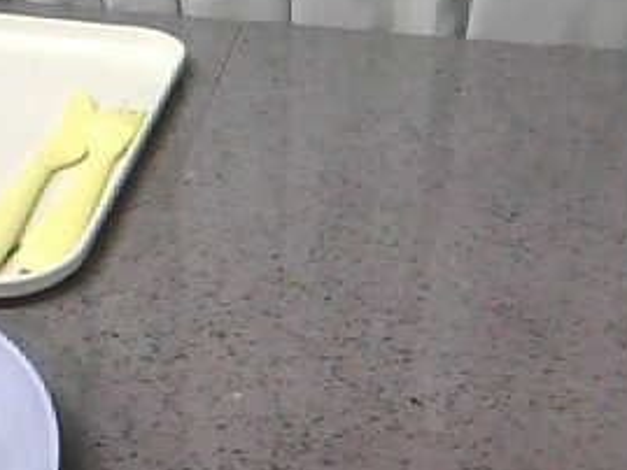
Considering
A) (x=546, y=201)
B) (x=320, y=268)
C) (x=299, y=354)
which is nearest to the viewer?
(x=299, y=354)

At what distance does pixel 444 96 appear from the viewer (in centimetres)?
65.3

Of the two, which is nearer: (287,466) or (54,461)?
(54,461)

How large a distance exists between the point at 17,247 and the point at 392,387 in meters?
0.175

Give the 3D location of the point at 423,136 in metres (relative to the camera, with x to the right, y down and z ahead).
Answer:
(0.058, -0.053, 0.611)

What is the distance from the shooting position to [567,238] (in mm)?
532

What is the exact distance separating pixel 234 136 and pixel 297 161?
0.134ft

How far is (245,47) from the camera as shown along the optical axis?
2.286ft

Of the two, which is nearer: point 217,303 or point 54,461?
point 54,461

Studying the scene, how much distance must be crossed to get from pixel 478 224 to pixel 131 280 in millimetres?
164

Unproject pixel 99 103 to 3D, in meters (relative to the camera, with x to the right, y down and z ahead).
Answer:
(-0.114, -0.070, 0.618)

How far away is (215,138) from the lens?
60.0cm

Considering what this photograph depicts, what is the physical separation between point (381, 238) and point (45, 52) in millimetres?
257

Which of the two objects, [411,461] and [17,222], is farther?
[17,222]

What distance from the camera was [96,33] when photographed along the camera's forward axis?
26.73 inches

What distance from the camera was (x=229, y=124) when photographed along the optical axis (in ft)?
2.018

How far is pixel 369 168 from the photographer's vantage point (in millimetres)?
580

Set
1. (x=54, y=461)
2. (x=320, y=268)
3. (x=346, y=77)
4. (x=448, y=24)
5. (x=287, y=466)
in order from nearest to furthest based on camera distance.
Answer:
(x=54, y=461)
(x=287, y=466)
(x=320, y=268)
(x=346, y=77)
(x=448, y=24)

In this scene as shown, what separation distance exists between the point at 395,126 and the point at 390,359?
0.660 feet

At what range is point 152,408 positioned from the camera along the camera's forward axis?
0.423 m

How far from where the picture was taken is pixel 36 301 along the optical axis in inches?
18.76

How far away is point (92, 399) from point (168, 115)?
231mm

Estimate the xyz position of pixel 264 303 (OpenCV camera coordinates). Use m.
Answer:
(-0.020, 0.029, 0.480)
